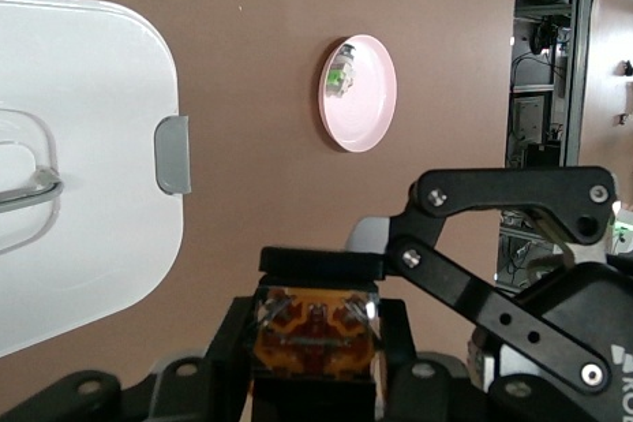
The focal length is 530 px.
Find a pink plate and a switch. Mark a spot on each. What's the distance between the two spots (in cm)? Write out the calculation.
Pink plate: pixel (366, 99), depth ≈ 83.3 cm
Switch: pixel (314, 332), depth ≈ 13.3 cm
Difference across the image ≈ 12.7 cm
Depth difference = 83.3 - 13.3 = 70.0 cm
Total distance = sqrt(difference across the image^2 + depth difference^2) = sqrt(12.7^2 + 70.0^2) = 71.1 cm
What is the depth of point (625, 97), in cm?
195.4
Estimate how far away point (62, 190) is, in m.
0.35
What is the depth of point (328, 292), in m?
0.14
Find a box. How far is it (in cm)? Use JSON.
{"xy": [30, 182], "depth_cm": 34.4}
